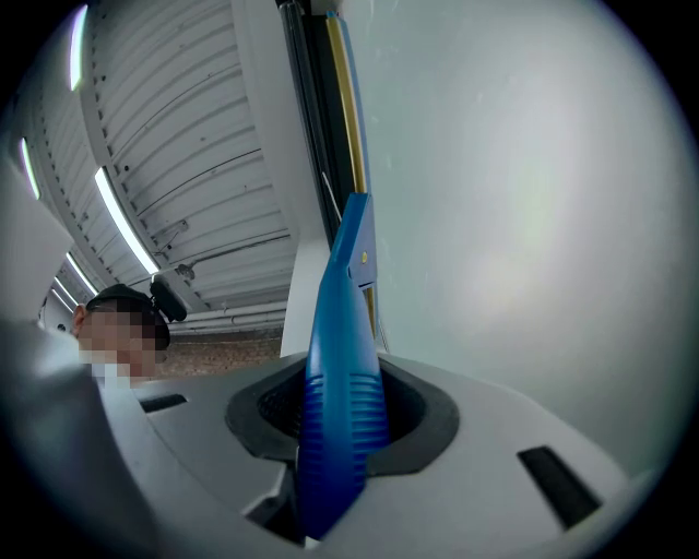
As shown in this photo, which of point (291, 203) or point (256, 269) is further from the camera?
point (256, 269)

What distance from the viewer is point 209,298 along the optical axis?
6.260 feet

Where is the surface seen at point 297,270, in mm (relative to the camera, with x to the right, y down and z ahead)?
(-272, -33, 863)

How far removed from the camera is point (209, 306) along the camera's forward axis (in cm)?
200.0

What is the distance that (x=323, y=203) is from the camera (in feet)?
1.188

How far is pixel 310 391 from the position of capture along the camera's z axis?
67mm

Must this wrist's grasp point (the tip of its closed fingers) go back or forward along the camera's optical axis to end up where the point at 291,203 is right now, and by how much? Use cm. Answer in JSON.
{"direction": "forward", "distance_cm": 108.1}

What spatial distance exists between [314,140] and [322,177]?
0.255 ft

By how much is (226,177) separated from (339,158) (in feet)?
4.374

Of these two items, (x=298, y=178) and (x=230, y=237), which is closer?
(x=298, y=178)

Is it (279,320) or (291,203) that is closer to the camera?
(291,203)

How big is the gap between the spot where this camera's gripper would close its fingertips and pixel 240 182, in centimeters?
155.4

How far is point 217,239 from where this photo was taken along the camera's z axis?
140.0 centimetres

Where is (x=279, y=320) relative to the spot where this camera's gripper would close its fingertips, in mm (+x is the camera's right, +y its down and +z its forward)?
(-770, 441, 1638)

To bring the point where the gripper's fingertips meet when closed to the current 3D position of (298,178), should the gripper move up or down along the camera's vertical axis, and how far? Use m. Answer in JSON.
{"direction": "up", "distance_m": 0.760}

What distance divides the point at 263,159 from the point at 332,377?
1.478 metres

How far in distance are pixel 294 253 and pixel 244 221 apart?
1.898 ft

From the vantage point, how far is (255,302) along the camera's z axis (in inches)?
77.24

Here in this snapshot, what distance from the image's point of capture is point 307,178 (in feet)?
3.530

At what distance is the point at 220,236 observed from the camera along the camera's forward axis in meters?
1.385

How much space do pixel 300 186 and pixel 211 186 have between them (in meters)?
0.817

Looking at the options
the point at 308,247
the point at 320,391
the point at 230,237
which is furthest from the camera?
the point at 230,237

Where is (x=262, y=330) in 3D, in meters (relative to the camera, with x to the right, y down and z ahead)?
(-1.068, 0.672, 1.877)

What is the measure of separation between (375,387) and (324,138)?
1.247 ft

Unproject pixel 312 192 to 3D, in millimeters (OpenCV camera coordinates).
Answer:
(-262, -618, 1131)

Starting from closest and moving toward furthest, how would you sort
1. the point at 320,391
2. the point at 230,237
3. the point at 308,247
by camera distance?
1. the point at 320,391
2. the point at 308,247
3. the point at 230,237

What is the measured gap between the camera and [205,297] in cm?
188.7
